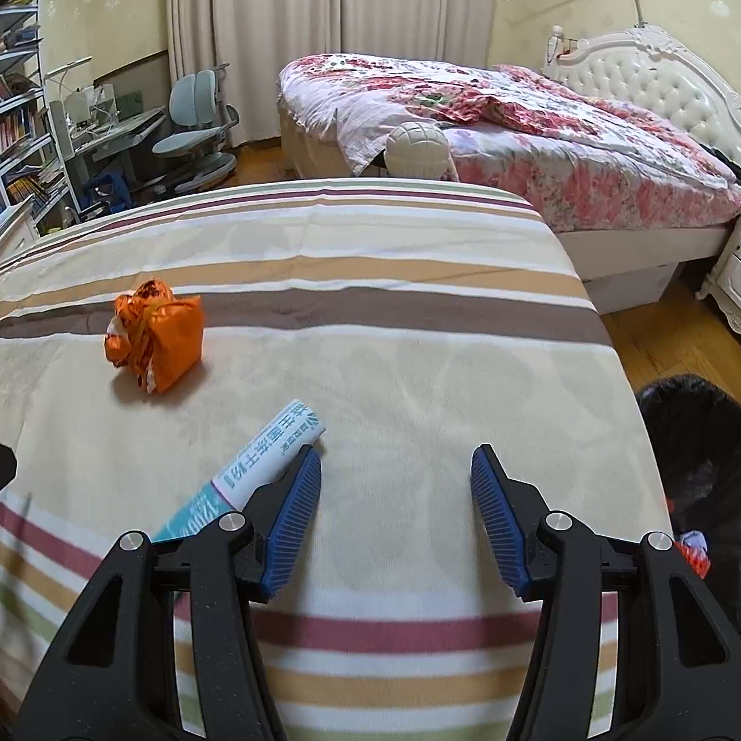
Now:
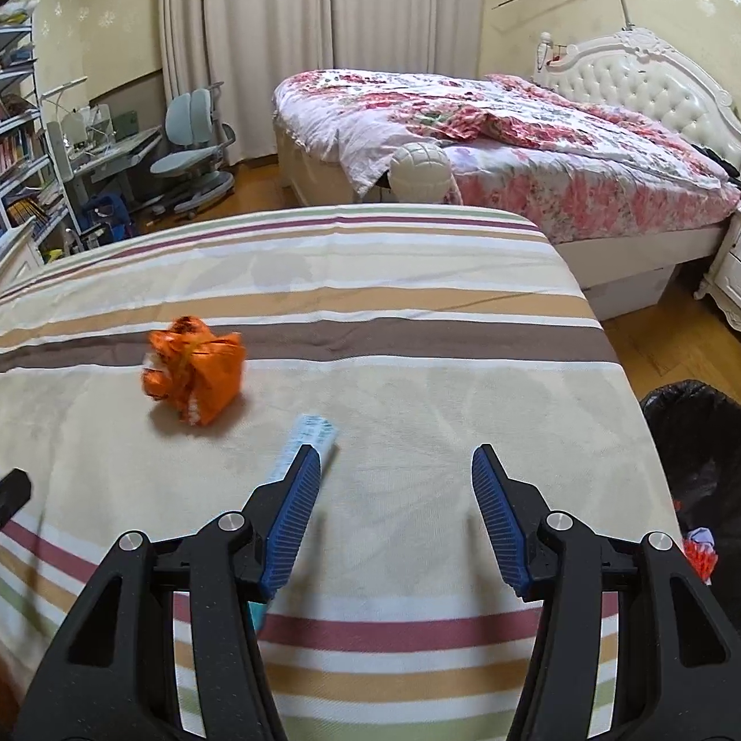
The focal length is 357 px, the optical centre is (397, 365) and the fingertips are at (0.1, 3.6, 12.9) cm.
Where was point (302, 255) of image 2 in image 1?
[282, 225]
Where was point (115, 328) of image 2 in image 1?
[92, 297]
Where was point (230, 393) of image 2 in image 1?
[189, 360]
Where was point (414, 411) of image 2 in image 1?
[378, 384]
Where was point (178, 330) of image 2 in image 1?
[142, 295]
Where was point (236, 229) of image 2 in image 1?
[220, 201]
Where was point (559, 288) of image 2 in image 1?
[551, 266]
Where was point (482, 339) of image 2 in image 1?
[461, 312]
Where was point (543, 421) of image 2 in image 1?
[525, 403]
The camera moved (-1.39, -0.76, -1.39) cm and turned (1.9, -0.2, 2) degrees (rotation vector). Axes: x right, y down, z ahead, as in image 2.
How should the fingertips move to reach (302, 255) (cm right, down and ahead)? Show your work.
In image 1: (282, 225)
Lens distortion: too large to triangulate
Depth ~ 24.6 cm
Right of the camera ~ -7.0 cm
Down from the camera ~ -8.0 cm
From the fingertips = (right, down, depth) - fingertips = (-7.0, -8.0, 24.6) - (0.1, 3.6, 12.9) = (-7.1, -11.6, 11.7) cm
Is that point where the fingertips would close? no
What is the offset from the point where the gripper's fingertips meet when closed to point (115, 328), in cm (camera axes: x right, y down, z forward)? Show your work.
In image 1: (92, 297)
Lens distortion: too large to triangulate
Depth ~ 19.9 cm
Right of the camera ~ -20.6 cm
Down from the camera ~ -2.7 cm
From the fingertips = (right, down, depth) - fingertips = (-20.6, -2.7, 19.9) - (0.1, 3.6, 12.9) = (-20.7, -6.3, 7.0) cm
Is that point where the fingertips would close? no
